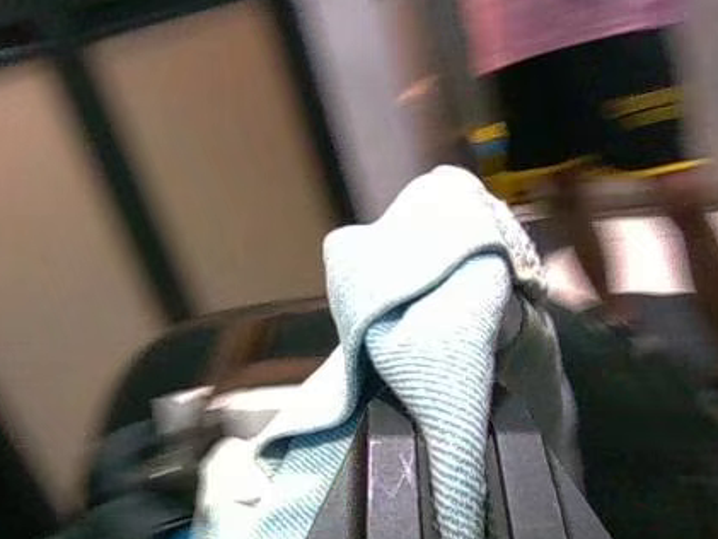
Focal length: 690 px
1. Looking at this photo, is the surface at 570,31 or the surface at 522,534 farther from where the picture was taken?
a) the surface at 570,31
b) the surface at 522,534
a)
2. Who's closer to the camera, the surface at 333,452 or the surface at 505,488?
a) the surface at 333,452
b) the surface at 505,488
b)
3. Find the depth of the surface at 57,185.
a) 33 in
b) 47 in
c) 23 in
a)
